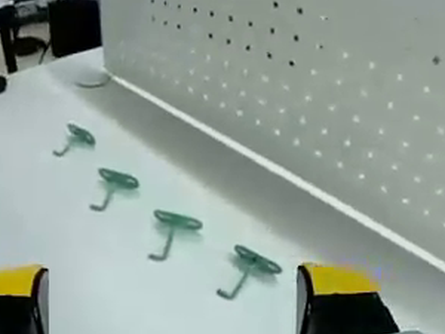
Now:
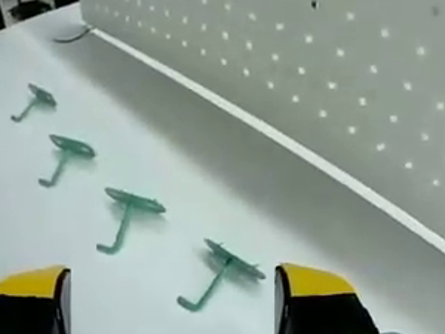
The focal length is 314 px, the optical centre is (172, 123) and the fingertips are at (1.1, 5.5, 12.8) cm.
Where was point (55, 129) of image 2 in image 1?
[100, 164]
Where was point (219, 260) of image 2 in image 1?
[246, 261]
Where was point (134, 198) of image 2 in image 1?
[180, 218]
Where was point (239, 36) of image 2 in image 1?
[252, 93]
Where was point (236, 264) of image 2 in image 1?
[259, 263]
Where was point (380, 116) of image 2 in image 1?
[374, 159]
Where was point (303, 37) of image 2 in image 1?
[305, 96]
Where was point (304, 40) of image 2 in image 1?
[306, 99]
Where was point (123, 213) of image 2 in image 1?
[169, 230]
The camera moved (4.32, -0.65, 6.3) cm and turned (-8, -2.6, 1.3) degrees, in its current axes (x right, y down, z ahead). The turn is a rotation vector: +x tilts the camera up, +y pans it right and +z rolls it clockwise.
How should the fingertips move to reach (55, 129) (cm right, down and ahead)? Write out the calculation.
Same point in image 1: (100, 164)
Lens distortion: small
Without the rotation = (100, 164) rotated by (8, 2.6, -1.3) degrees = (116, 121)
Disparity in x = 116 - 55 = 61 px
Pixels from centre = 116 - 172 = -56 px
Depth = (focal length × move right - pixels from centre × move ahead) / disparity = (314 × 4.32 - (-56) × 6.3) / 61 = (1356.48 - (-352.8)) / 61 = 1709.28 / 61 = 28.0 cm
Right of the camera ≈ -10.9 cm
Down from the camera ≈ 0.6 cm
From the fingertips = (right, down, depth) - fingertips = (-10.9, 0.6, 28.0) - (1.1, 5.5, 12.8) = (-12.0, -4.9, 15.2) cm
Between the fingers? no
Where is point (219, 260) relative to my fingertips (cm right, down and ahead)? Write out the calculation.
Same point in image 1: (246, 261)
Lens distortion: too large to triangulate
Estimated depth ≈ 18.5 cm
Right of the camera ≈ 3.0 cm
Down from the camera ≈ 8.7 cm
From the fingertips = (right, down, depth) - fingertips = (3.0, 8.7, 18.5) - (1.1, 5.5, 12.8) = (1.9, 3.2, 5.7) cm
Between the fingers? no
